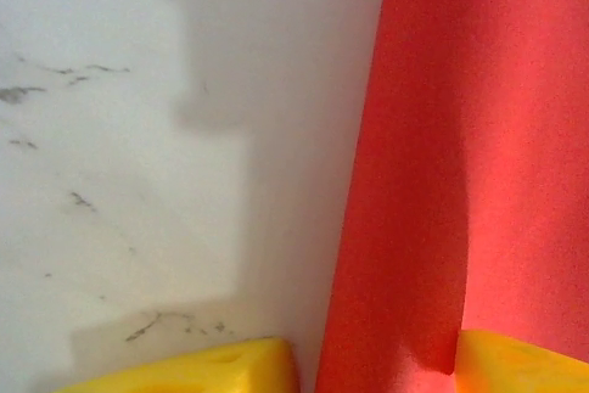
For alignment with the red paper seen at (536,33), the direction of travel is right.
Along the gripper's pointing direction, the red paper lies ahead of the fingertips by 2.5 centimetres.
